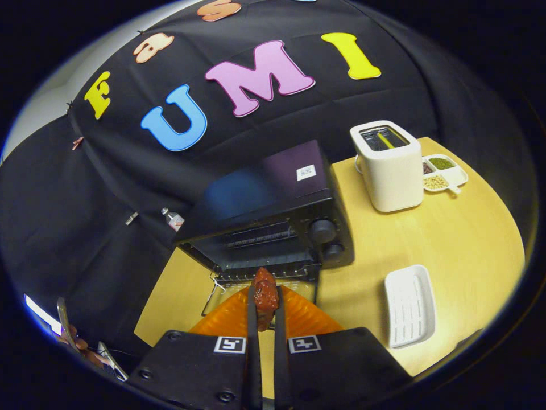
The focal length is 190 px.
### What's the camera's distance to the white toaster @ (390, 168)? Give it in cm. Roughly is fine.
About 29 centimetres

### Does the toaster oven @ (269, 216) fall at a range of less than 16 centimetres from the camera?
No

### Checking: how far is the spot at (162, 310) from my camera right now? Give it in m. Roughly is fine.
About 0.46 metres

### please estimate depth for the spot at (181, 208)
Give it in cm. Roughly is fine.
About 97 centimetres

